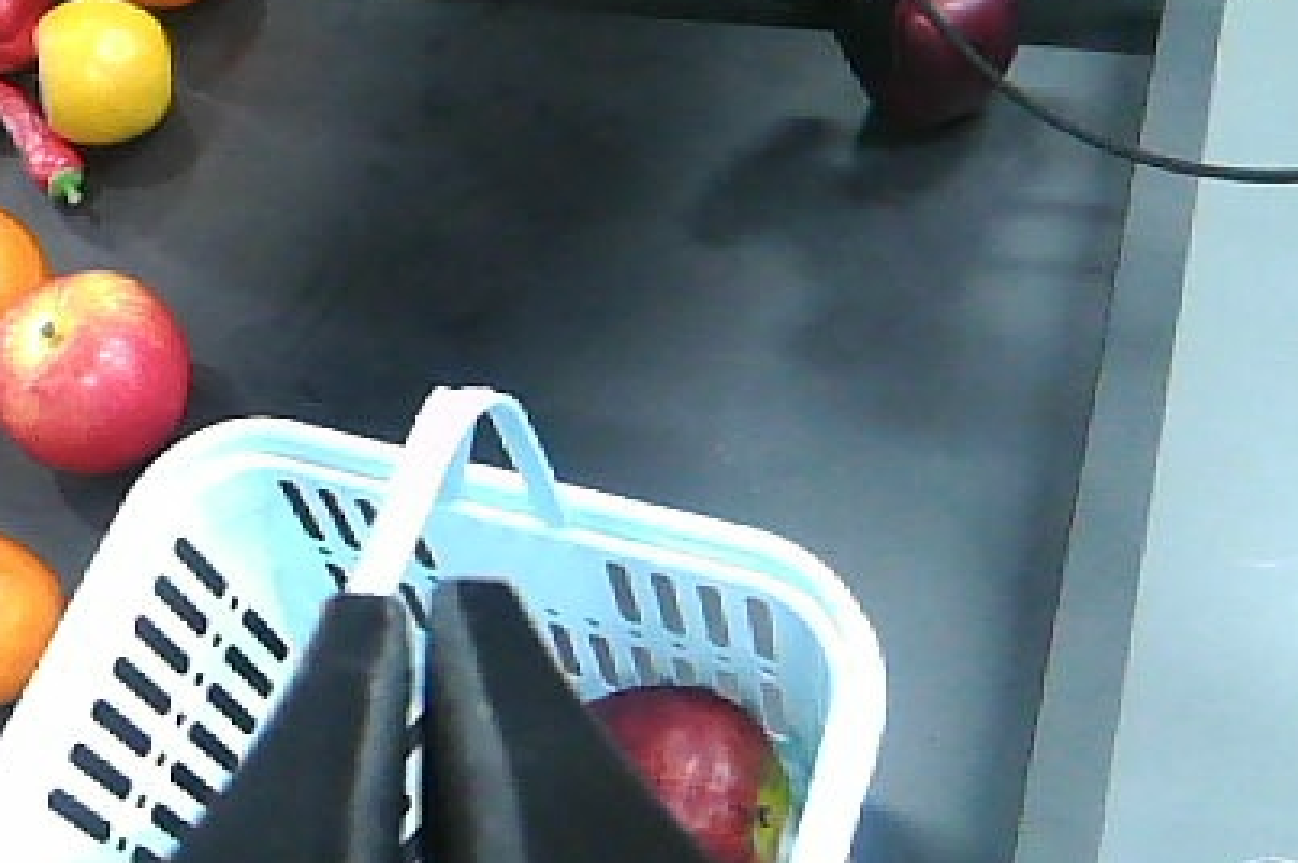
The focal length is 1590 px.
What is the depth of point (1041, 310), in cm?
69.5
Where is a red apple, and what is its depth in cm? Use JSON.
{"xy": [82, 371], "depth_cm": 72.3}
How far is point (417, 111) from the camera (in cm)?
87.1
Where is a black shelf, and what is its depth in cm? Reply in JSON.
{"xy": [549, 236], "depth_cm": 79.5}
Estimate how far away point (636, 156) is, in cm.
80.7
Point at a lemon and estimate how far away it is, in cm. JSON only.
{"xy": [101, 66], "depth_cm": 86.4}
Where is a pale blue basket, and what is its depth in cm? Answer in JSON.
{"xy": [198, 655], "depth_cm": 60.8}
